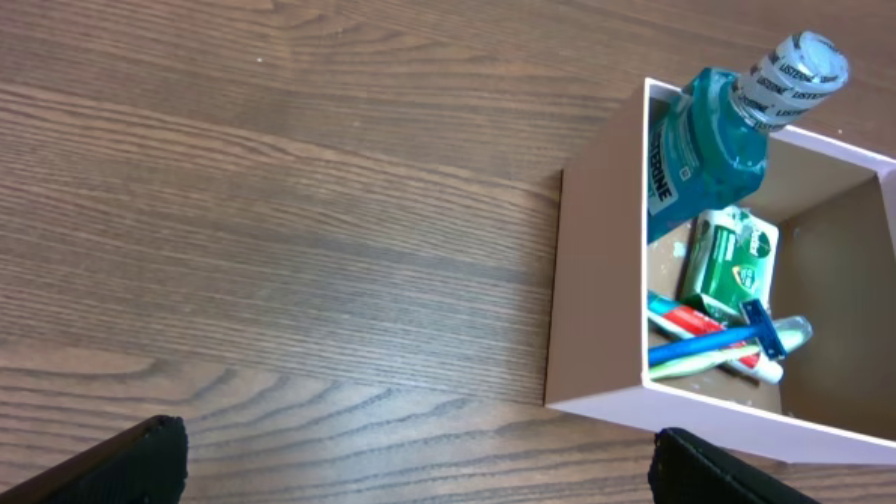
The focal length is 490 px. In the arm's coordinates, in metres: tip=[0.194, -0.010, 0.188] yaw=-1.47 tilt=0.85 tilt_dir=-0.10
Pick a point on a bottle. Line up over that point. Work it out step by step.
Bottle: at (734, 106)
Where the gripper would land: (335, 454)
Error right in the picture ≈ 0.173 m
Error up in the picture ≈ 0.160 m
Picture right, in the arm's axes = (cos(yaw), sin(yaw)) = (cos(-1.47), sin(-1.47)) = (0.101, -0.995)
Picture up, in the arm's axes = (-sin(yaw), cos(yaw)) = (0.995, 0.101)
Move = error right · picture right + error up · picture up = 0.173 · (0.101, -0.995) + 0.160 · (0.995, 0.101) = (0.177, -0.156) m
New position = tip + move = (0.194, -0.010) + (0.177, -0.156) = (0.371, -0.166) m
Length of the move = √(0.177² + (-0.156)²) = 0.236 m
Lined up to begin with (within 0.02 m)? 0.236 ≥ 0.02, so no
